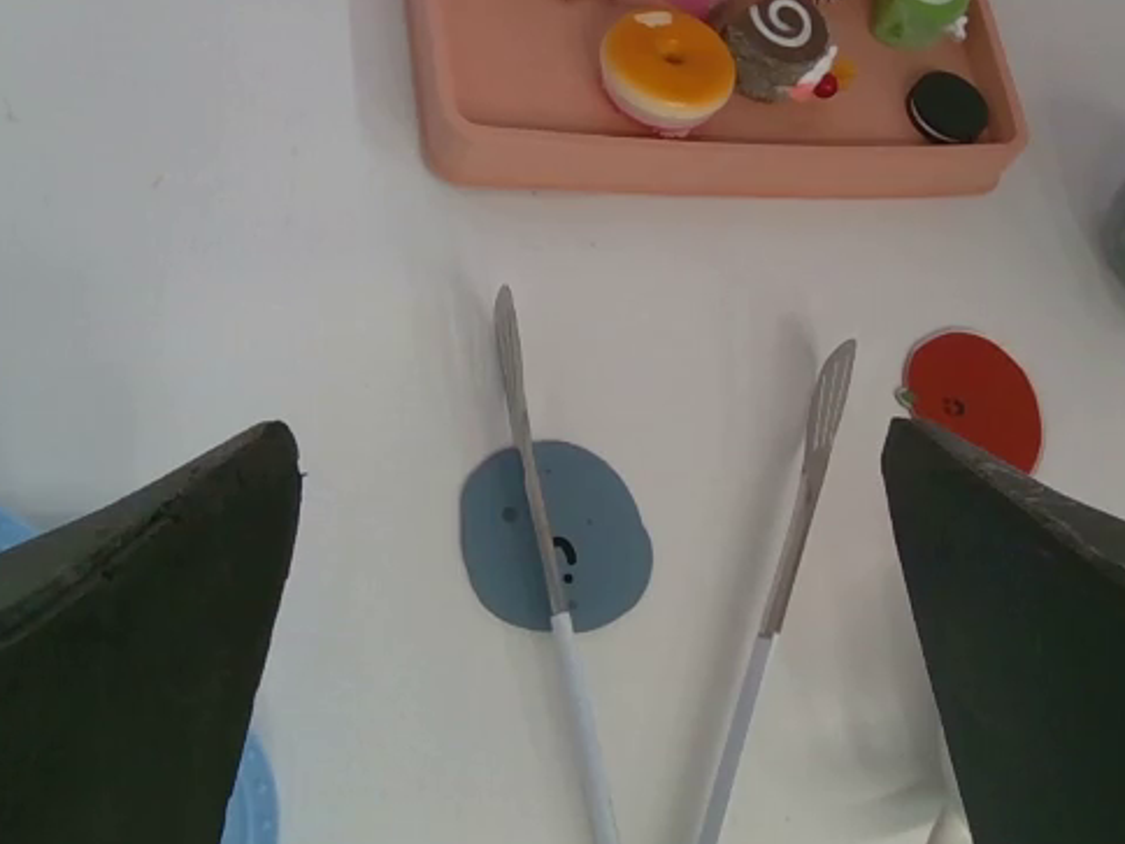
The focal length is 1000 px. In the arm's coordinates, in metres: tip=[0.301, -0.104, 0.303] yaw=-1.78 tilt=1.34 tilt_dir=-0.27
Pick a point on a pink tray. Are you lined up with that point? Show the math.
Pink tray: pixel (526, 129)
Where the gripper would land, going straight down: (420, 673)
Error right in the image ≈ 0.028 m
Error up in the image ≈ 0.243 m
Image right, in the arm's axes = (cos(yaw), sin(yaw)) = (cos(-1.78), sin(-1.78)) = (-0.208, -0.978)
Image up, in the arm's axes = (-sin(yaw), cos(yaw)) = (0.978, -0.208)
Move = error right × image right + error up × image up = 0.028 × (-0.208, -0.978) + 0.243 × (0.978, -0.208) = (0.232, -0.078) m
Target = tip + move = (0.301, -0.104) + (0.232, -0.078) = (0.533, -0.182) m
Distance to move = √(0.232² + (-0.078)²) = 0.245 m
Lined up (within 0.02 m)? 0.245 ≥ 0.02, so no
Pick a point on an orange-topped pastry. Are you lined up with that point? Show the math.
Orange-topped pastry: pixel (661, 54)
Where the gripper would land, going straight down: (420, 673)
Error right in the image ≈ 0.096 m
Error up in the image ≈ 0.296 m
Image right, in the arm's axes = (cos(yaw), sin(yaw)) = (cos(-1.78), sin(-1.78)) = (-0.208, -0.978)
Image up, in the arm's axes = (-sin(yaw), cos(yaw)) = (0.978, -0.208)
Move = error right × image right + error up × image up = 0.096 × (-0.208, -0.978) + 0.296 × (0.978, -0.208) = (0.270, -0.155) m
Target = tip + move = (0.301, -0.104) + (0.270, -0.155) = (0.571, -0.259) m
Distance to move = √(0.270² + (-0.155)²) = 0.311 m
Lined up (within 0.02 m)? 0.311 ≥ 0.02, so no
